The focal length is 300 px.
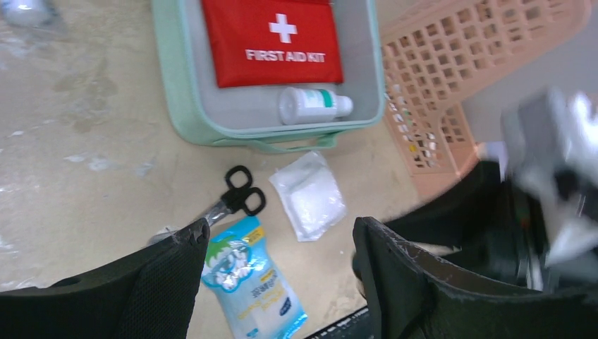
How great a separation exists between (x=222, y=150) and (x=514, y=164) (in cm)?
28.6

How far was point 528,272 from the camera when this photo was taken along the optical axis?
0.502 ft

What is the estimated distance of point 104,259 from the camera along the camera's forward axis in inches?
10.97

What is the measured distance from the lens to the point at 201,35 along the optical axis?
1.077ft

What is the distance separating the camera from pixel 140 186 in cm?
29.9

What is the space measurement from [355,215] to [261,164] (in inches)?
7.16

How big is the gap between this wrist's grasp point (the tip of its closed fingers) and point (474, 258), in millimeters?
108

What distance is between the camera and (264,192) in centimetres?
38.1

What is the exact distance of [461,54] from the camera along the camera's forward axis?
15.05 inches

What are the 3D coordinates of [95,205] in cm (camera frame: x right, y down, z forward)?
(-19.1, 3.1, 27.6)

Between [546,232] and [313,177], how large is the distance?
0.936 ft

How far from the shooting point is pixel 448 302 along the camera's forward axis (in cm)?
6.5

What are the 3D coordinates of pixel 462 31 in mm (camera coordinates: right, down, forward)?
(193, -171, 364)

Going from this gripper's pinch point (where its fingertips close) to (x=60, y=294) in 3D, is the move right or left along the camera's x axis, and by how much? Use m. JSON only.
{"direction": "left", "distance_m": 0.039}

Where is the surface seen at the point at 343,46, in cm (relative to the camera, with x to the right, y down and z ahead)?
(5.8, -17.9, 43.2)

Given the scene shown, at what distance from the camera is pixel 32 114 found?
0.827 feet

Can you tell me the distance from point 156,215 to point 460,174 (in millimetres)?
454

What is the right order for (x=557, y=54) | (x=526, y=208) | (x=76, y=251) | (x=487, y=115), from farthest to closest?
(x=487, y=115), (x=557, y=54), (x=76, y=251), (x=526, y=208)

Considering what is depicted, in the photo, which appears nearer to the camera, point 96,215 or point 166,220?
point 96,215

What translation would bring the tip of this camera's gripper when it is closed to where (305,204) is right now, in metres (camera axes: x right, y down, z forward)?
(0.011, 0.017, 0.255)

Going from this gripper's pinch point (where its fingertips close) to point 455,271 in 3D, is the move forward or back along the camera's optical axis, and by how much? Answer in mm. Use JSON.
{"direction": "back", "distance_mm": 65}

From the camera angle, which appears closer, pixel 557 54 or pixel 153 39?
pixel 153 39

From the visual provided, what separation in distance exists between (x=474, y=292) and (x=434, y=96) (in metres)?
0.431

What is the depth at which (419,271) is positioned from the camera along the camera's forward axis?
83 millimetres

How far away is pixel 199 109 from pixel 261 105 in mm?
128

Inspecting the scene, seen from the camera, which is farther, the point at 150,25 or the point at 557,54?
the point at 557,54

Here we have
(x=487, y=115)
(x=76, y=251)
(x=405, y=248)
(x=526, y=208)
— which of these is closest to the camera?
(x=405, y=248)
